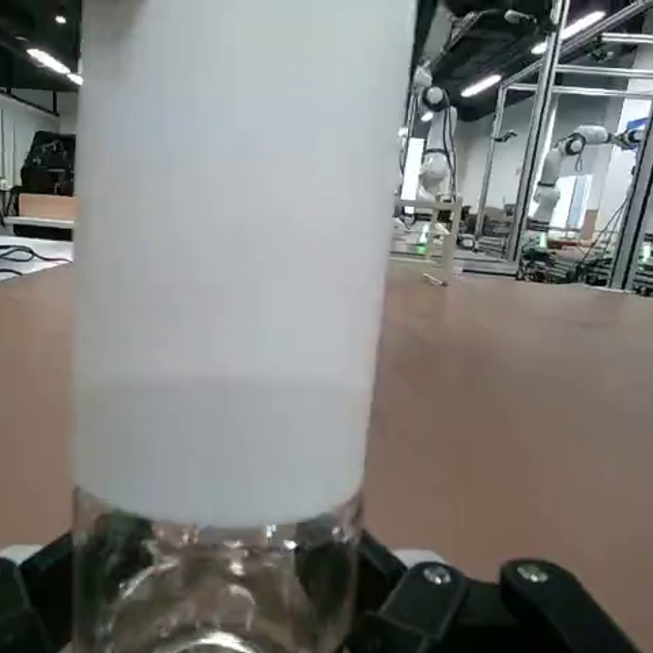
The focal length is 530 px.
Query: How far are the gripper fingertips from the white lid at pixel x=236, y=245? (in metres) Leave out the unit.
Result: 0.102
